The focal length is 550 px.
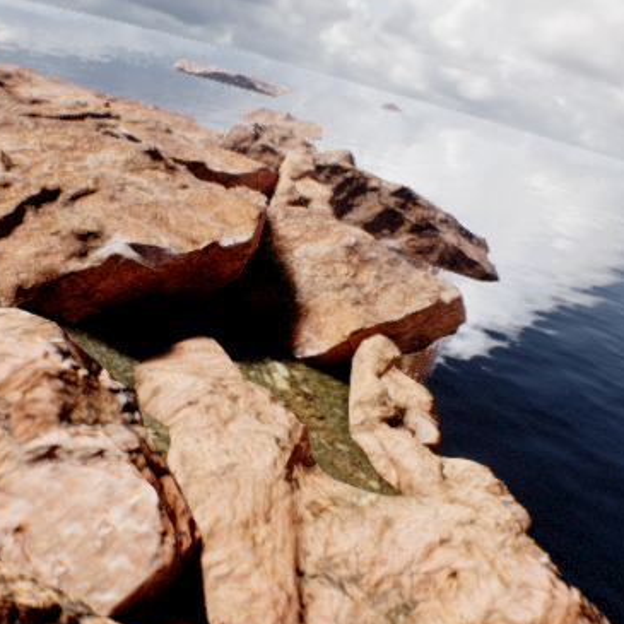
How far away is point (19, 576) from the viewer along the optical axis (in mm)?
16430

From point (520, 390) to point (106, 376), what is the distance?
165 ft

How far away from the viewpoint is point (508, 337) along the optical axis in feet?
256

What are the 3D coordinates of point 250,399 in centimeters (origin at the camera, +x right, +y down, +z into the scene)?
(-406, 552, 3443)

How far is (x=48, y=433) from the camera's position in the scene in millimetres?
20688

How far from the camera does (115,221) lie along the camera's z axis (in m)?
41.2

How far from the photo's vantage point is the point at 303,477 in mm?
31921

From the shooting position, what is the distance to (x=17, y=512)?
18.5m

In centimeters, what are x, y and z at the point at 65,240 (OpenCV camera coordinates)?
(-1795, -524, 3745)

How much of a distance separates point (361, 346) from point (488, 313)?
121 feet

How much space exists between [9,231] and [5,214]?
1.47 metres

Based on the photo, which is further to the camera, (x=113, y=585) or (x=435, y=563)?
(x=435, y=563)

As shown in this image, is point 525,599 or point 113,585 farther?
point 525,599

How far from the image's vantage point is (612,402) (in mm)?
70237

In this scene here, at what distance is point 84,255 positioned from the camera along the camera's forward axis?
3758 cm

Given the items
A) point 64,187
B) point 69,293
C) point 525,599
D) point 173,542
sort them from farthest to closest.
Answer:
point 64,187 → point 69,293 → point 525,599 → point 173,542

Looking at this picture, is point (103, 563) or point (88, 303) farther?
point (88, 303)

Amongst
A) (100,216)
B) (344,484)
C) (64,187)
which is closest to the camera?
(344,484)

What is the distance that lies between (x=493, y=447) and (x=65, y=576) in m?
43.4

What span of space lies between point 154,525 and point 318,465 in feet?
61.8

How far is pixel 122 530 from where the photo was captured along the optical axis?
1912 centimetres

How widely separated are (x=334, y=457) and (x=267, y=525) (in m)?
13.8

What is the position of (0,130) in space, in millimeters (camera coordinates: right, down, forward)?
(-34786, -20319, 56442)
